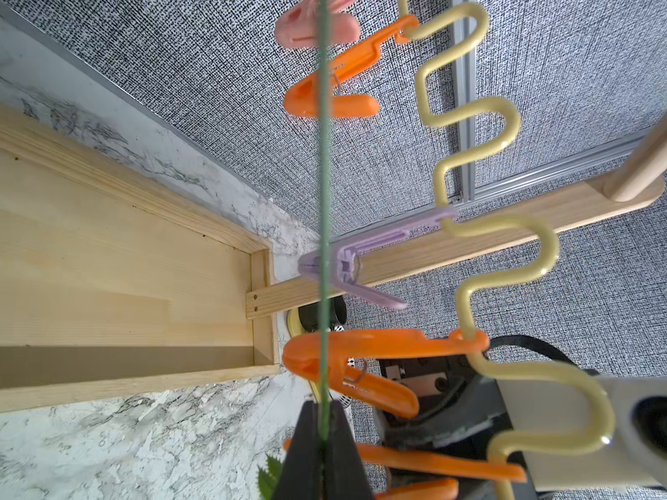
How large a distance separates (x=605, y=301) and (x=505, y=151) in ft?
1.36

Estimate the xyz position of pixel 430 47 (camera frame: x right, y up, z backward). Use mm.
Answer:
(155, 307, -468)

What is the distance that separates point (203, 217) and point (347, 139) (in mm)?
351

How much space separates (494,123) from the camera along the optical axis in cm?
64.0

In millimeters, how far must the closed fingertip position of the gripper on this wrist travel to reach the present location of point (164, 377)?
285

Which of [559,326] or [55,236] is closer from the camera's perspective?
[55,236]

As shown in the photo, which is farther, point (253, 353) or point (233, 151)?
point (233, 151)

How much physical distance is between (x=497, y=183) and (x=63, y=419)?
1019 mm

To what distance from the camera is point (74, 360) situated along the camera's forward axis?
0.26 meters

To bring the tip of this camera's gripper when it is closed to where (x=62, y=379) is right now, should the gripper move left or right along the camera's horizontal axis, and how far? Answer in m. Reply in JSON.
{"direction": "left", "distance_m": 0.254}

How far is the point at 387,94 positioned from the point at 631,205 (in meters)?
0.38

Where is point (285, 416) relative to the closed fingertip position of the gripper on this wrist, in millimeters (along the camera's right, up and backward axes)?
(-90, -254, -443)

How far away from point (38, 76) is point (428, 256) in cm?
51.5

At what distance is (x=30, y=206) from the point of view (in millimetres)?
259

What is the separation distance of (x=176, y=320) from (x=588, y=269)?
36.70 inches

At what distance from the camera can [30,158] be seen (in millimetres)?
263

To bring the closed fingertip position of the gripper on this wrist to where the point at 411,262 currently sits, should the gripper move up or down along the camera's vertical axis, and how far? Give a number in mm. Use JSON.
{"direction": "up", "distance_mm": 35}

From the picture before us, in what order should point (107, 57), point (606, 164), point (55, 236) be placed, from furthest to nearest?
point (606, 164) → point (107, 57) → point (55, 236)

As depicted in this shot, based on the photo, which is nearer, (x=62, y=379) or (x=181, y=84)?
(x=62, y=379)

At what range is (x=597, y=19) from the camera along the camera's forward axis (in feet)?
1.55

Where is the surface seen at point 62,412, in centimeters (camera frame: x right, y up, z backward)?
(-25.5, -14.3, -24.4)

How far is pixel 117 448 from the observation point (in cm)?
27.6

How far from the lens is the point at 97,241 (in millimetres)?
307

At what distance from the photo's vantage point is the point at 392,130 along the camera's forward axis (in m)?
0.61

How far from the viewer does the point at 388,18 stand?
424 millimetres

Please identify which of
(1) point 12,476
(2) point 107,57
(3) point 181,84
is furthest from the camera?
(3) point 181,84

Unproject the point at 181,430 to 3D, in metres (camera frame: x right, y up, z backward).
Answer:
(-0.196, -0.217, -0.343)
